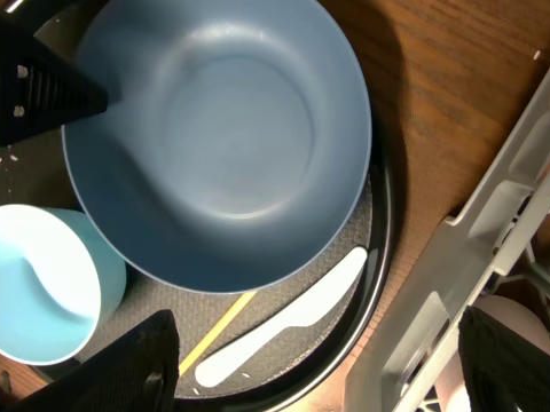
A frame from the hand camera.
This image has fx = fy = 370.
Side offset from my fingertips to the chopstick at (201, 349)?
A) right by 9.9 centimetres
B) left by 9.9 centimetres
B)
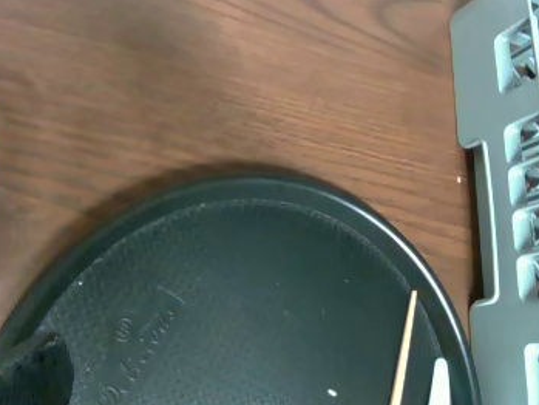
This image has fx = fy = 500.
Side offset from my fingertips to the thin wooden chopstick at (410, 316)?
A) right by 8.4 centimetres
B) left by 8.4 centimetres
A)
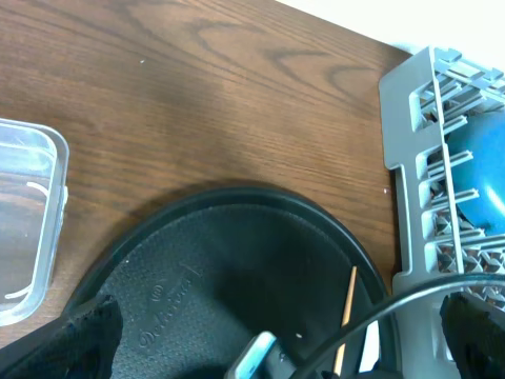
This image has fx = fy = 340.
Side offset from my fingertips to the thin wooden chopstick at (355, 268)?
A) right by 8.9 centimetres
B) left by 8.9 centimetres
A)
